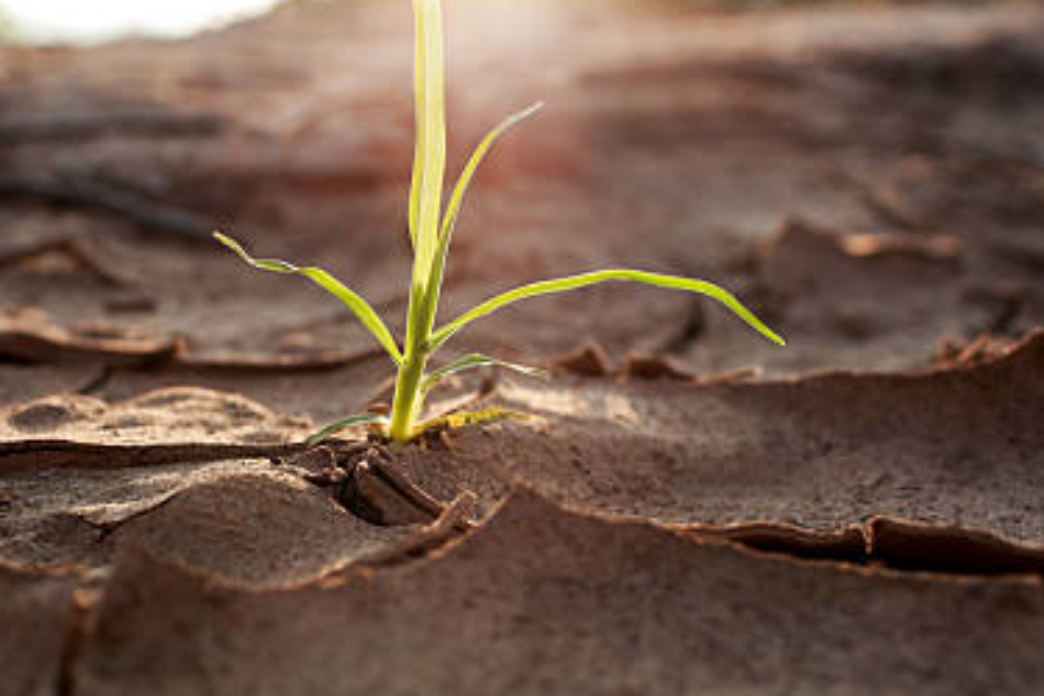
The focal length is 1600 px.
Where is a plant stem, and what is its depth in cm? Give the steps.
Pixel: (413, 357)
Edges: (399, 441), (438, 271)
Size in the image = sqrt((438 - 399)^2 + (441 - 271)^2) = 174 px
True size ≈ 2.5 cm
Depth = focal length * true size / size in the image = 1600 * 2.5 / 174 = 23.0 cm
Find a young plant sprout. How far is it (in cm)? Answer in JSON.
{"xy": [435, 240], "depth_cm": 23.9}
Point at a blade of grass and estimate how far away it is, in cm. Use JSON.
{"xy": [424, 104], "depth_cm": 23.0}
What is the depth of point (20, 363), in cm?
30.2
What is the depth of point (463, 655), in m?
0.190
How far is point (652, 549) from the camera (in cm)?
20.7
